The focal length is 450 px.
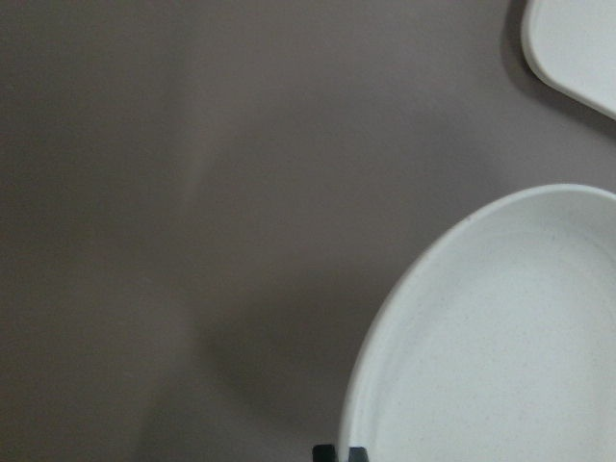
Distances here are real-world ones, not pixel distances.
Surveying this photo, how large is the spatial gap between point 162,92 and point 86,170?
5.2 cm

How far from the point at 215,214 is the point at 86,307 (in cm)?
7.4

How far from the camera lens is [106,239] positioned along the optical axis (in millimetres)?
212

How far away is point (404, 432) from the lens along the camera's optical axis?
0.17 m

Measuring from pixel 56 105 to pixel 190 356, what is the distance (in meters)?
0.13

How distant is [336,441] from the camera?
0.25 m

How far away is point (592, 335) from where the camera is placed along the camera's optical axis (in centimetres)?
20.9

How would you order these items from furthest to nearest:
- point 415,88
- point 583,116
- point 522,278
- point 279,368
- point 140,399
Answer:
1. point 583,116
2. point 415,88
3. point 279,368
4. point 140,399
5. point 522,278

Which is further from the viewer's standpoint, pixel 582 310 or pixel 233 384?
pixel 233 384

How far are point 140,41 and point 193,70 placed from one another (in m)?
0.03

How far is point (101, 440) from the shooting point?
213mm

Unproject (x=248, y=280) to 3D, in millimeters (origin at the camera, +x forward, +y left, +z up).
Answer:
(233, 31, -24)

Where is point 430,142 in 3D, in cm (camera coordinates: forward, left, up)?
(26.5, -7.2, 5.4)

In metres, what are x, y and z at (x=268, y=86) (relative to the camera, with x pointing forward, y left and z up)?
(0.235, 0.021, 0.077)

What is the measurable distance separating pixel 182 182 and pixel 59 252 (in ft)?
0.21

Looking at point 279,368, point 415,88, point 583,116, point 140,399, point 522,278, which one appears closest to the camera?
point 522,278

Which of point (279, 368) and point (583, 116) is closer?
point (279, 368)

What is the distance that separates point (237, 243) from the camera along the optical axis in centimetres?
23.1

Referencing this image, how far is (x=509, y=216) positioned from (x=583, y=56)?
0.628 feet

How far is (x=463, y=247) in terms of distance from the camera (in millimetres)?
175

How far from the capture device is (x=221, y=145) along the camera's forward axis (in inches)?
8.97

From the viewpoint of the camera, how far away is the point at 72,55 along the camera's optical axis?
0.676ft
